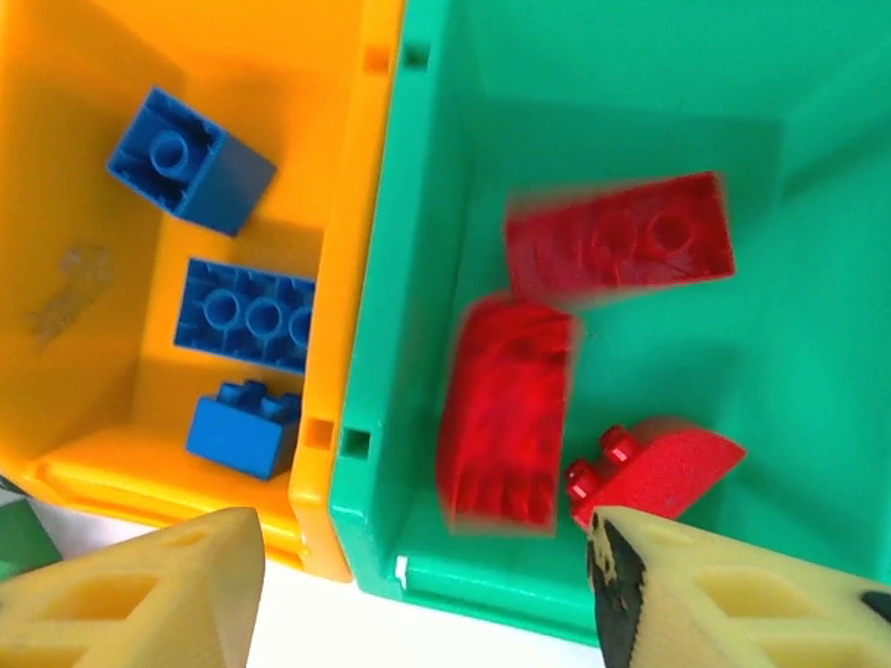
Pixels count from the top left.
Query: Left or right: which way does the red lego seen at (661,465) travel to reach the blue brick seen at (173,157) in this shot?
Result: left
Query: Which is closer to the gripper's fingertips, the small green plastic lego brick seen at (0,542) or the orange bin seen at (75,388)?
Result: the orange bin
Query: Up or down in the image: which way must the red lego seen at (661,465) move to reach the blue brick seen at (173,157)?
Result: up
